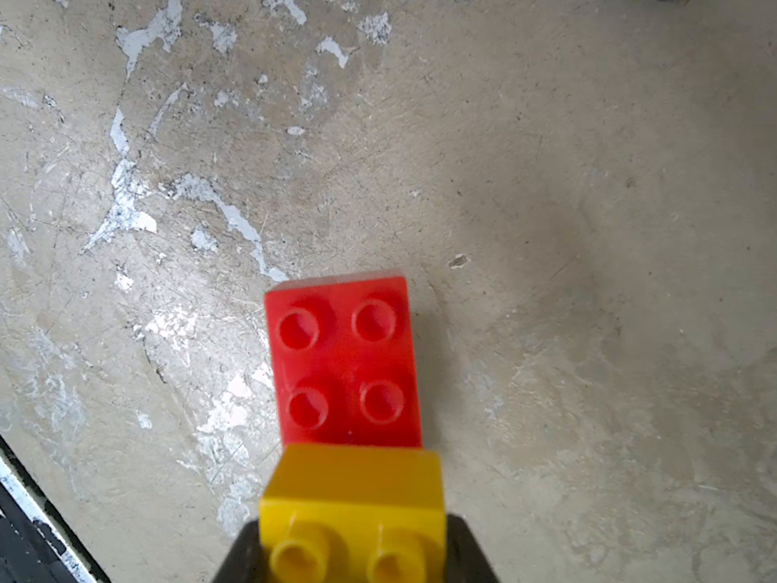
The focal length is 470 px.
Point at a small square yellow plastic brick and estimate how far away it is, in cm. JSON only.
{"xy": [353, 504], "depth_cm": 7.9}
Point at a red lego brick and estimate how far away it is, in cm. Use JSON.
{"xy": [339, 321], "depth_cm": 10.4}
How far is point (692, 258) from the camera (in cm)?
22.7
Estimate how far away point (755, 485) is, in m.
0.237
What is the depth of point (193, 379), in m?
0.248
